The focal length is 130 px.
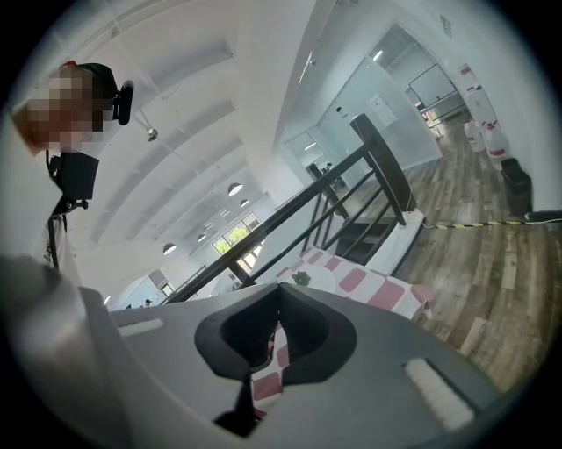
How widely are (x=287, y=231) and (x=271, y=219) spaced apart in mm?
1677

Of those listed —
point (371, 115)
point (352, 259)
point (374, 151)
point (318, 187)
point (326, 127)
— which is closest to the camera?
point (318, 187)

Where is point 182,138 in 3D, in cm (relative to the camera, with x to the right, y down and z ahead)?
(-242.7, -201.3, 252.7)

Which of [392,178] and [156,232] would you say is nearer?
[392,178]

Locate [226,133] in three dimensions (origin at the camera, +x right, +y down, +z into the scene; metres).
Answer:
(-1.617, -2.553, 3.386)

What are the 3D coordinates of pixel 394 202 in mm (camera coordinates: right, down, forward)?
(1198, -182, 1135)

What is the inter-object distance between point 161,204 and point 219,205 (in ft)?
7.059

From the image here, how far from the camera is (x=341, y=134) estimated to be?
133.24 inches

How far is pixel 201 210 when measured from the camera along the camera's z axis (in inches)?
191.11

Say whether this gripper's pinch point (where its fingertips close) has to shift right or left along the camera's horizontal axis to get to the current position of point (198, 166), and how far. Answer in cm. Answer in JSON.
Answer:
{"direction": "left", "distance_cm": 259.5}

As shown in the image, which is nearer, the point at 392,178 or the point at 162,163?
the point at 392,178

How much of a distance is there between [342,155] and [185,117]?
14.730 feet

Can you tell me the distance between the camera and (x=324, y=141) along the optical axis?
3936mm

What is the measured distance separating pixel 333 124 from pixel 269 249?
402.0cm

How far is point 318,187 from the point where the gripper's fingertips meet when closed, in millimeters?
945

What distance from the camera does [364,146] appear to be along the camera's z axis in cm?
108.4

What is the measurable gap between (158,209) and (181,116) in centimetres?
306.5

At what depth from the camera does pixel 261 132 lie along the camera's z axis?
2974mm

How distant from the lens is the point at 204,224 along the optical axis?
4.968 metres

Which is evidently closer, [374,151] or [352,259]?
[374,151]

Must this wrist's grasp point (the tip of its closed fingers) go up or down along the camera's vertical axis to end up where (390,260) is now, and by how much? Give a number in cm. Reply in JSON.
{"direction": "down", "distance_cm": 33.6}

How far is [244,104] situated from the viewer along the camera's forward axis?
247.2 cm

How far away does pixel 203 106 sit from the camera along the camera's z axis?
7.279 ft

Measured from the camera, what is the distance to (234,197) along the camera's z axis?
517.7cm

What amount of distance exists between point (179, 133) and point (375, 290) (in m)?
4.063

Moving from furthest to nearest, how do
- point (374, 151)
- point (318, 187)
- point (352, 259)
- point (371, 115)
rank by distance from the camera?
point (371, 115) > point (352, 259) > point (374, 151) > point (318, 187)

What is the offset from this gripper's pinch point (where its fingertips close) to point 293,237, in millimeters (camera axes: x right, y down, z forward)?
(259, 288, 2402)
